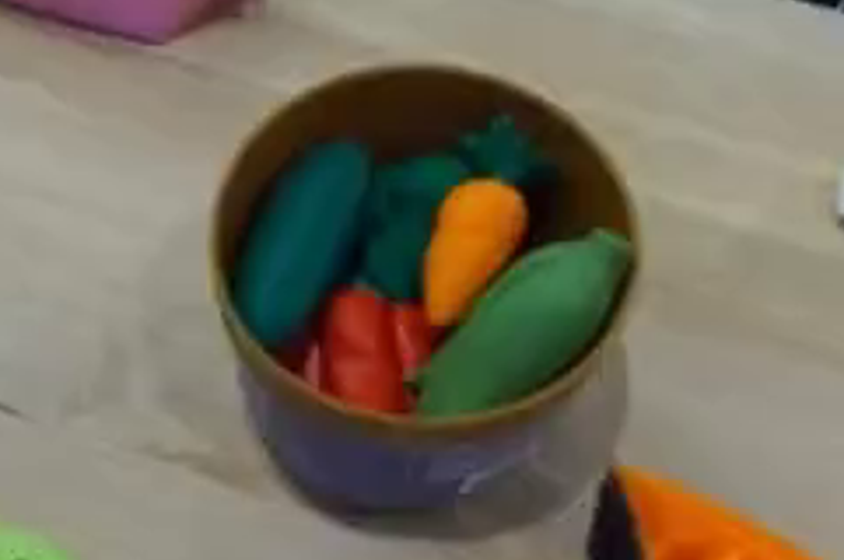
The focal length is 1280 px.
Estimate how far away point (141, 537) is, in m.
0.471
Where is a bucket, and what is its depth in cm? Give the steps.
Pixel: (379, 463)
Endpoints: (369, 72), (491, 478)
Span in the image = √((491 − 369)² + (478 − 72)²) = 424 px
True span ≈ 14.6 cm
Depth = focal length × true span ÷ span in the image = 1280 × 14.6 ÷ 424 = 44.1 cm
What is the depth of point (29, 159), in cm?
55.0
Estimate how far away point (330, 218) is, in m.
0.436
